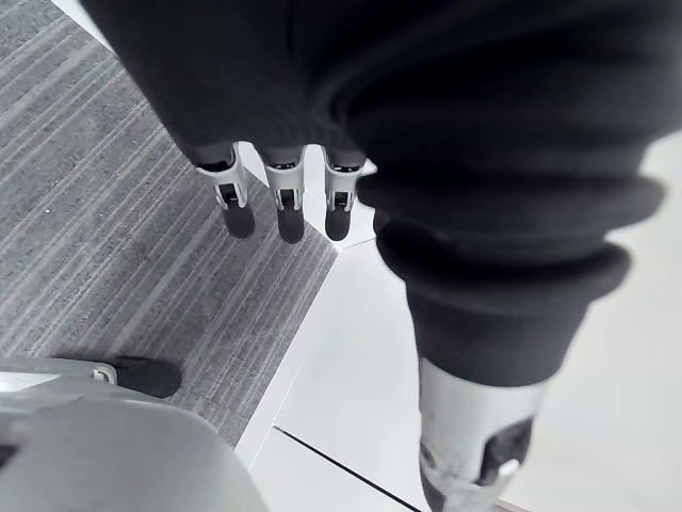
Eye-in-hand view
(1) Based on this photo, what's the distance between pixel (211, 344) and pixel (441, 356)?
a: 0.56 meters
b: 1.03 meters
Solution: a
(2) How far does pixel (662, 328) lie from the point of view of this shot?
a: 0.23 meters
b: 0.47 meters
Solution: a
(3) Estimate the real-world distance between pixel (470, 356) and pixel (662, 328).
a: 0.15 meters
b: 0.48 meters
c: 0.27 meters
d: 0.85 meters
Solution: c
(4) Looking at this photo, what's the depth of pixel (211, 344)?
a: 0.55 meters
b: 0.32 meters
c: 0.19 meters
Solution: a
